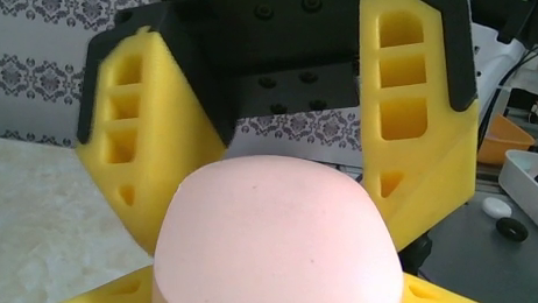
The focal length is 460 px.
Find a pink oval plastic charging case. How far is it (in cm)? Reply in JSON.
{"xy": [276, 295], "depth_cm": 6.1}
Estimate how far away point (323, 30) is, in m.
0.154
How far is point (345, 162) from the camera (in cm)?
84.1
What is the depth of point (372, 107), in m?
0.106
